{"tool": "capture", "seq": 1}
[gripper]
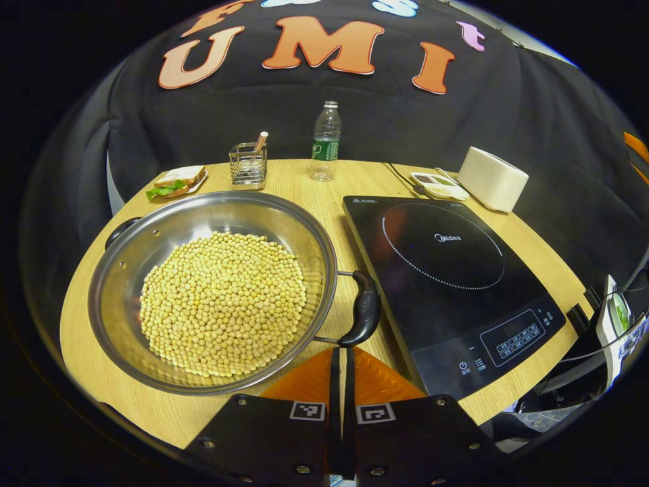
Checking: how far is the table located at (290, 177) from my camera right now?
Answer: The z-distance from the camera to the table located at (290, 177) is 50.6 cm.
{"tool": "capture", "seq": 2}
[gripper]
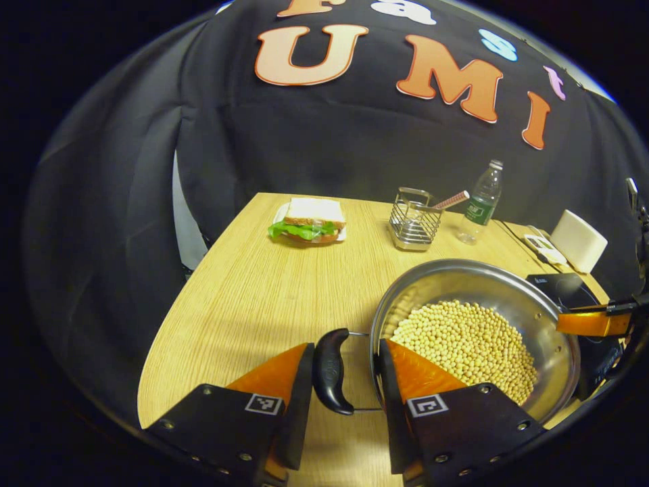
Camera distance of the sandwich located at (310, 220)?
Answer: From the lens, the sandwich located at (310, 220) is about 35.9 cm away.
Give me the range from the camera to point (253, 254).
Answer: The distance between the lens and point (253, 254) is 33.6 cm.
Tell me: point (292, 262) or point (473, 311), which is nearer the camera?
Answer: Depth-wise, of point (292, 262) and point (473, 311), the nearer is point (473, 311).
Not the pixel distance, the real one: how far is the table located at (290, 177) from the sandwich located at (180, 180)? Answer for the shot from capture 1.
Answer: distance from the table located at (290, 177) to the sandwich located at (180, 180) is roughly 26.9 cm
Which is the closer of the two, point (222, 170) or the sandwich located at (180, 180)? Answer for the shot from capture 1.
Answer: Out of point (222, 170) and the sandwich located at (180, 180), closest to the camera is the sandwich located at (180, 180).
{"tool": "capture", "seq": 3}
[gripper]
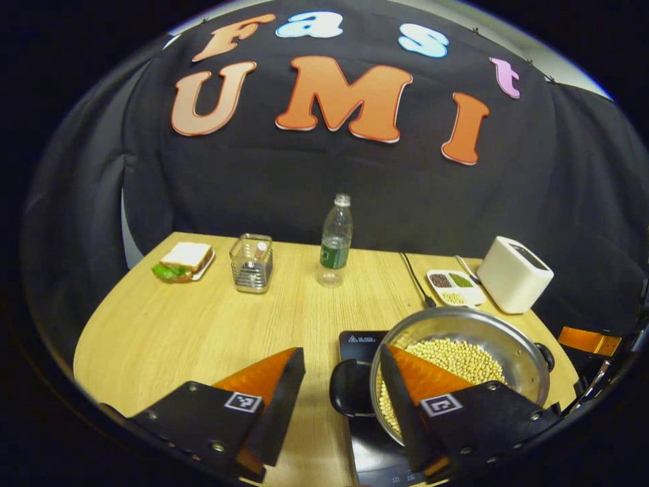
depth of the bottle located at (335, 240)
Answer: From the viewpoint of this photo, the bottle located at (335, 240) is 43.0 cm away.
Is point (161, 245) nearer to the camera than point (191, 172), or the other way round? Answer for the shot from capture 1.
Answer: Of point (191, 172) and point (161, 245), the one in front from the camera's view is point (161, 245).
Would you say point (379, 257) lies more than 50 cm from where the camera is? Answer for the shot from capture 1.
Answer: No
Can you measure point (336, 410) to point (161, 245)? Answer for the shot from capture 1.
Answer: Taking depth into account, point (336, 410) and point (161, 245) are 30.4 cm apart.
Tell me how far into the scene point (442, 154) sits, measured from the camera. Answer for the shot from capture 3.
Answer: The scene depth at point (442, 154) is 54.7 cm.
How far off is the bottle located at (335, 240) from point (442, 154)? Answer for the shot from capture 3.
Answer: The distance separating point (442, 154) and the bottle located at (335, 240) is roughly 47.4 cm.
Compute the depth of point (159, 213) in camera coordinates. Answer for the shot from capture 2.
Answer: Seen from the camera, point (159, 213) lies at a depth of 45.8 cm.
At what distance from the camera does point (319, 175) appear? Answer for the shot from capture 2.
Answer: Along the camera's viewing axis, point (319, 175) is 64.8 cm out.
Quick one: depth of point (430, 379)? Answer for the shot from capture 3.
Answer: The camera sees point (430, 379) at a depth of 8.0 cm.
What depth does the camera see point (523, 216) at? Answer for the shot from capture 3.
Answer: Point (523, 216) is at a depth of 62.4 cm.
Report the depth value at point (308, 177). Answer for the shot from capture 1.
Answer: Point (308, 177) is at a depth of 51.3 cm.
